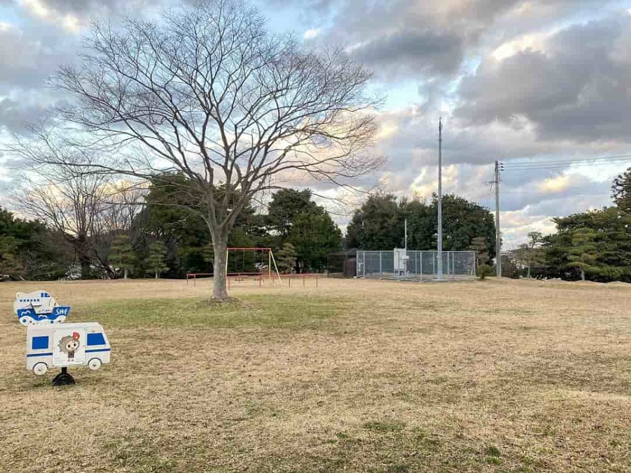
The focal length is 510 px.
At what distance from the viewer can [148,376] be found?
544 cm

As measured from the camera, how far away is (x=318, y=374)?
5471 mm

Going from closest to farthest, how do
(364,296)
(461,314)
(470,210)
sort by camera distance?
(461,314) < (364,296) < (470,210)

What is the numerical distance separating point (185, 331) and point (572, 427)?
6.38m

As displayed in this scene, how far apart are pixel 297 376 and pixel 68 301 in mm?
11368

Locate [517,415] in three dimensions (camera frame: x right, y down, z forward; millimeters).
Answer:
(1541, 1366, 3922)

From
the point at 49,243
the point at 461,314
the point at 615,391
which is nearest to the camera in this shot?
the point at 615,391

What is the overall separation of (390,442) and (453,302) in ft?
36.3

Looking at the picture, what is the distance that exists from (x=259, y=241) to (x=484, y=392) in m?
32.6

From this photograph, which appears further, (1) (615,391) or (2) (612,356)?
(2) (612,356)

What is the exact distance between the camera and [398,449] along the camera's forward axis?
10.7 feet

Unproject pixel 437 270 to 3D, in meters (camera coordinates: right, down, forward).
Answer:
(6.33, 1.78, 26.56)

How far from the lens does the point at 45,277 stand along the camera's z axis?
102 ft

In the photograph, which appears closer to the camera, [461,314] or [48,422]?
[48,422]

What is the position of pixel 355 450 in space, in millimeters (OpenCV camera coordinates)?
(255, 1348, 3270)

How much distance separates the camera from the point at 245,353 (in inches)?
266

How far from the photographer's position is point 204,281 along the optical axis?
89.9ft

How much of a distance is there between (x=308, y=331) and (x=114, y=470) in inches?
221

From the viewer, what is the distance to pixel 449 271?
26.9 metres

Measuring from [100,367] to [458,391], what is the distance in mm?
3821

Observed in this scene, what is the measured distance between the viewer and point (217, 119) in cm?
1208

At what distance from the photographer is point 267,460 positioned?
10.3 feet
